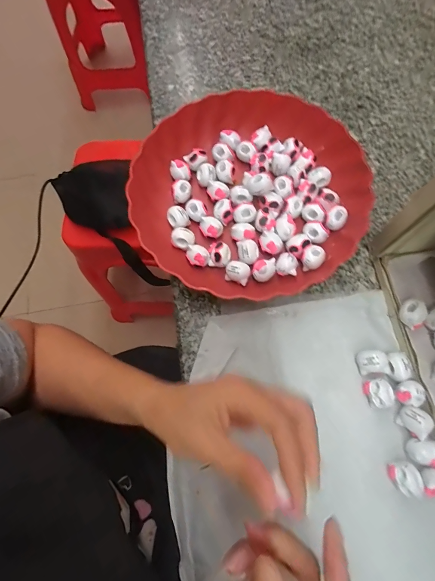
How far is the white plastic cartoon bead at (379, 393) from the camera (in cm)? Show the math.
Opposite edges: (363, 393), (394, 393)
Real span ≈ 2.8 cm
Apparent span = 394 - 363 = 31 px
Focal length ≈ 300 px
Depth = focal length · real span / apparent span = 300 · 2.8 / 31 = 27.1 cm
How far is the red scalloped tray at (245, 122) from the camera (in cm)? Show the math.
Opposite edges: (127, 194), (374, 195)
Real span ≈ 27.0 cm
Apparent span = √((374 - 127)² + (195 - 194)²) = 247 px
Depth = focal length · real span / apparent span = 300 · 27.0 / 247 = 32.8 cm
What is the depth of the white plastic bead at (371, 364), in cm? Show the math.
Opposite edges: (355, 362), (389, 362)
Real span ≈ 3.1 cm
Apparent span = 389 - 355 = 34 px
Depth = focal length · real span / apparent span = 300 · 3.1 / 34 = 27.4 cm
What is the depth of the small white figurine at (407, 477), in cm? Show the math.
Opposite edges: (394, 462), (421, 497)
Real span ≈ 3.7 cm
Apparent span = √((421 - 394)² + (497 - 462)²) = 44 px
Depth = focal length · real span / apparent span = 300 · 3.7 / 44 = 25.2 cm
